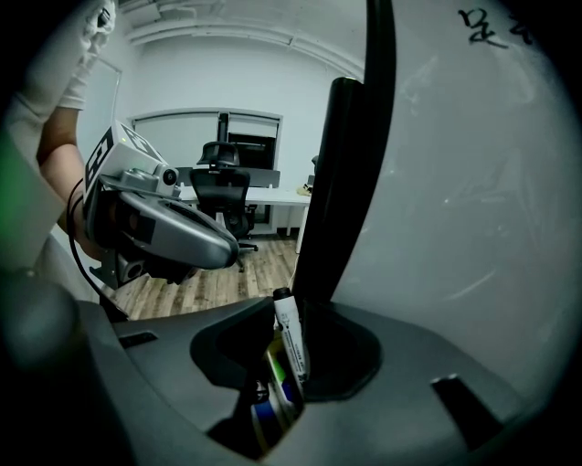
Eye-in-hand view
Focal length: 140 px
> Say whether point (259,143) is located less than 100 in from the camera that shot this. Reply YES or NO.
YES
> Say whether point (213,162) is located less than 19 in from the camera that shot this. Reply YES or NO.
NO
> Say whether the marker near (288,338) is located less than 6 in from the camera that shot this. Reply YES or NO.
YES
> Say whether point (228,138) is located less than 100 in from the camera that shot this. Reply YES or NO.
YES
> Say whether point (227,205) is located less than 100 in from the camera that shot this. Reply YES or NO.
YES
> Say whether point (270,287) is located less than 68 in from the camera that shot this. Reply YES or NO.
YES
